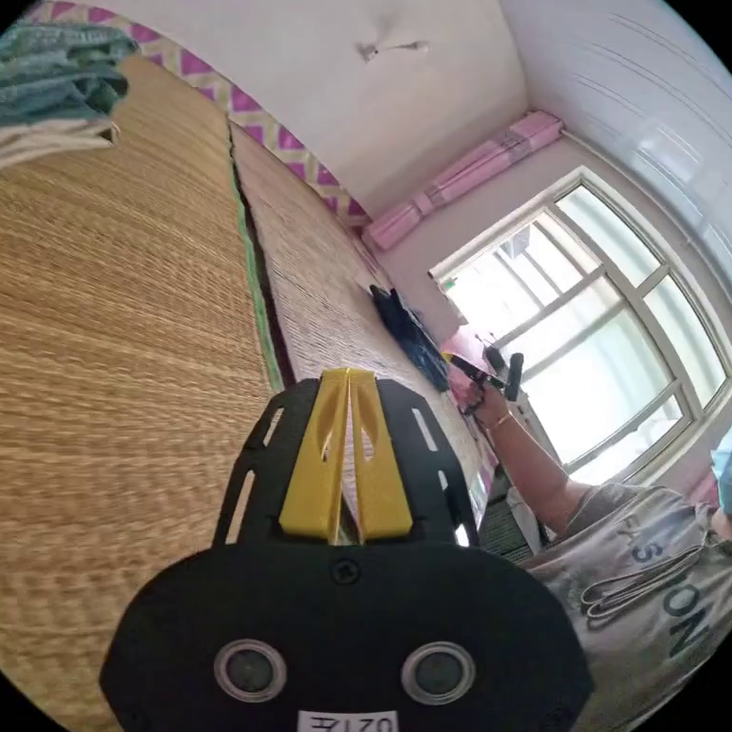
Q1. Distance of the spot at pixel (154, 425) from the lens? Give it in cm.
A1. 29.2 centimetres

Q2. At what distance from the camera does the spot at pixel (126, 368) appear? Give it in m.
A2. 0.291 metres

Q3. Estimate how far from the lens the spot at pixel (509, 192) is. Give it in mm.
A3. 3449 millimetres

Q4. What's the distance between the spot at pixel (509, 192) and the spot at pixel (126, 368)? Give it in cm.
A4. 502.8 centimetres

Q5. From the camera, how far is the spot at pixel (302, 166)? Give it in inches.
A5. 126.1 inches

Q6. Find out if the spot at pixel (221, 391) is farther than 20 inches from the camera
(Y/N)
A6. N

